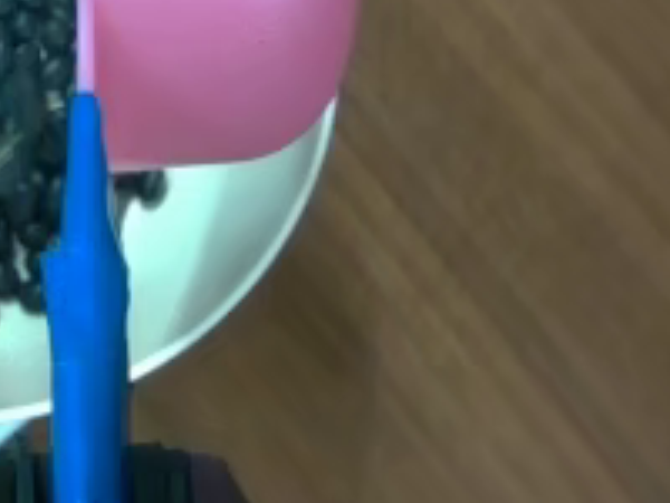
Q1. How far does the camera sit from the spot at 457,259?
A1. Around 35.3 centimetres.

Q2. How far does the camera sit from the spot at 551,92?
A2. Around 37.4 centimetres.

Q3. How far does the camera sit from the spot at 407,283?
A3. Around 34.7 centimetres.

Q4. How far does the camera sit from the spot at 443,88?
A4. Around 36.2 centimetres.

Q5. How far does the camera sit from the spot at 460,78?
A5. Around 36.5 centimetres.

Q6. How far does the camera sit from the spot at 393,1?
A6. Around 36.2 centimetres.

